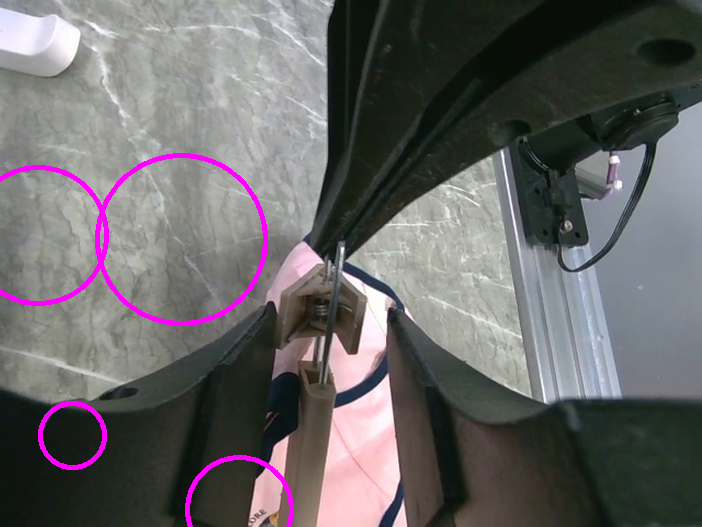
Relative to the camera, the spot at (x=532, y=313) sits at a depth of 37 cm.
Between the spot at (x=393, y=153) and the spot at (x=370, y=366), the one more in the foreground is the spot at (x=393, y=153).
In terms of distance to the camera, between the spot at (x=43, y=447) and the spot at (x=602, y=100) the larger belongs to the spot at (x=602, y=100).
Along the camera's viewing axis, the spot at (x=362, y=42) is 11 cm out.
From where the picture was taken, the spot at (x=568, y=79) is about 7 cm away.
